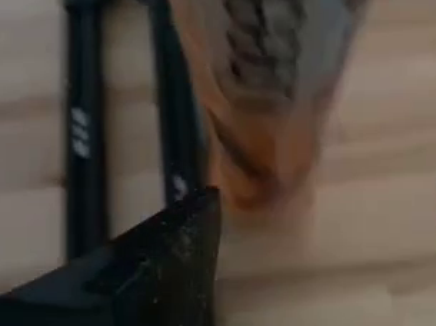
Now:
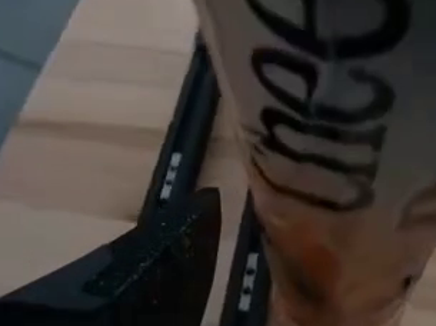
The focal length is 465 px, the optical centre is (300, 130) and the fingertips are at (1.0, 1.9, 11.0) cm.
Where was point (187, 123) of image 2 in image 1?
[78, 80]
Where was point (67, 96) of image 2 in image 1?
out of view
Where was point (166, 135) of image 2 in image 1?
[59, 96]
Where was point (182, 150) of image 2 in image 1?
[81, 106]
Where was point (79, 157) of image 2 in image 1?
out of view
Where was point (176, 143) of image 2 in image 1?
[73, 101]
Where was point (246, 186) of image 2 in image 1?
[159, 119]
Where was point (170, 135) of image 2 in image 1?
[64, 95]
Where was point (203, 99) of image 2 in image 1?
[88, 53]
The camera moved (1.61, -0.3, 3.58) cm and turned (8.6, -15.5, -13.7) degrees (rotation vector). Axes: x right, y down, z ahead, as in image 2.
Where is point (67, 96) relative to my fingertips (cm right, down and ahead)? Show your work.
Match in image 1: out of view, so can't triangulate
Depth by eye ≈ 29.4 cm
Right of the camera = (x - centre x) · depth / focal length = (67 - 300) · 29.4 / 465 = -14.7 cm
Down from the camera = (y - centre y) · depth / focal length = (96 - 130) · 29.4 / 465 = -2.1 cm
Offset = (right, down, depth) - fingertips = (-14.7, -2.1, 29.4) - (1.0, 1.9, 11.0) = (-15.7, -4.0, 18.4) cm
Between the fingers? no
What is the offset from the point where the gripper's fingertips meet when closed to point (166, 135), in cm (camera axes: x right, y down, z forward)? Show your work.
Match in image 1: (59, 96)
Lens distortion: small
Corrected for the turn = (59, 96) rotated by (-8.6, 15.5, 13.7) degrees = (207, 129)
Disparity in x = 207 - 166 = 41 px
Pixels from centre = 207 - 300 = -93 px
Depth = (focal length · move right - pixels from centre · move ahead) / disparity = (465 · 1.61 - (-93) · 3.58) / 41 = (748.65 - (-332.94)) / 41 = 1081.59 / 41 = 26.4 cm
Right of the camera = (x - centre x) · depth / focal length = (166 - 300) · 26.4 / 465 = -7.6 cm
Down from the camera = (y - centre y) · depth / focal length = (135 - 130) · 26.4 / 465 = 0.3 cm
Offset = (right, down, depth) - fingertips = (-7.6, 0.3, 26.4) - (1.0, 1.9, 11.0) = (-8.6, -1.6, 15.4) cm
Between the fingers? no
